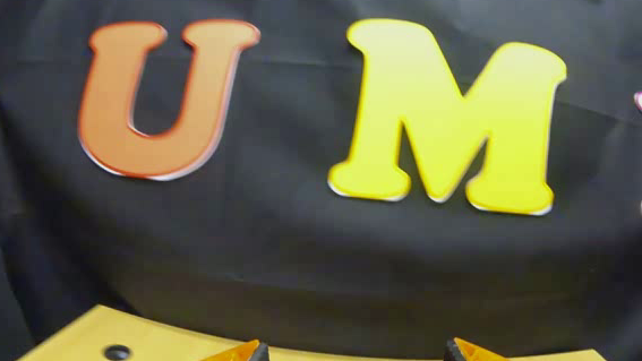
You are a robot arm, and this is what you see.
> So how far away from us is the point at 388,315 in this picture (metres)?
Roughly 0.532 meters.
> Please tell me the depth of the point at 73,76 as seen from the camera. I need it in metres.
The camera is 0.541 meters from the point at 73,76.
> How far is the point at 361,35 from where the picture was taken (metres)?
Depth: 0.492 meters.
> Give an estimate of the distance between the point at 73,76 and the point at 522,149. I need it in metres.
Somewhere around 0.793 meters.
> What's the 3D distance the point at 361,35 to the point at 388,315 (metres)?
Best guess: 0.490 meters.
